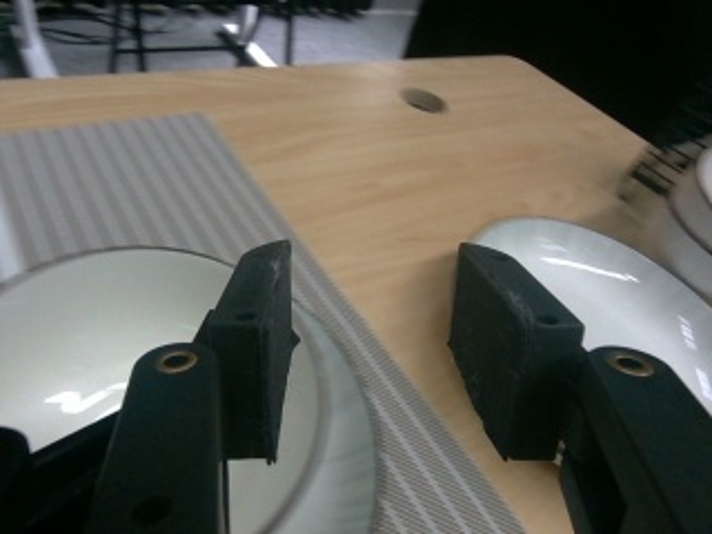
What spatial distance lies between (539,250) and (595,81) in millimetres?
1283

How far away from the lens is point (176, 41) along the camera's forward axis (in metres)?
1.796

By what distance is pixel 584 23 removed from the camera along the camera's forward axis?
4.457 ft

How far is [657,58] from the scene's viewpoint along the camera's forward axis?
1.239 m

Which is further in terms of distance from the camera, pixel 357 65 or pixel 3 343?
pixel 357 65

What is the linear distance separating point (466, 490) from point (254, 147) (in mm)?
274

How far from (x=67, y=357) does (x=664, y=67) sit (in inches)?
57.84

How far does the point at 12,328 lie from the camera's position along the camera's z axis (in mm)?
151

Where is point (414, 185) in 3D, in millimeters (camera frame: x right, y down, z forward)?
(46, -65, 389)

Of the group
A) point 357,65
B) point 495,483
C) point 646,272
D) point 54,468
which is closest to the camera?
point 54,468

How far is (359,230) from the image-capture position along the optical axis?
1.092 ft

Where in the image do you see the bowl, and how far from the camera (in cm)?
[47, 357], 16.1 cm

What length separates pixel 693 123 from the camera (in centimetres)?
41.2

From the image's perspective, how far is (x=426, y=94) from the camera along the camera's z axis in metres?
0.515

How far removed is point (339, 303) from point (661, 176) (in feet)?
1.128

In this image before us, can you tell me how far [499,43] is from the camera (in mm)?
1538

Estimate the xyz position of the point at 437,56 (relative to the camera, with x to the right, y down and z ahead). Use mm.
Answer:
(260, -679, 1573)

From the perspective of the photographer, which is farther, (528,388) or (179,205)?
(179,205)
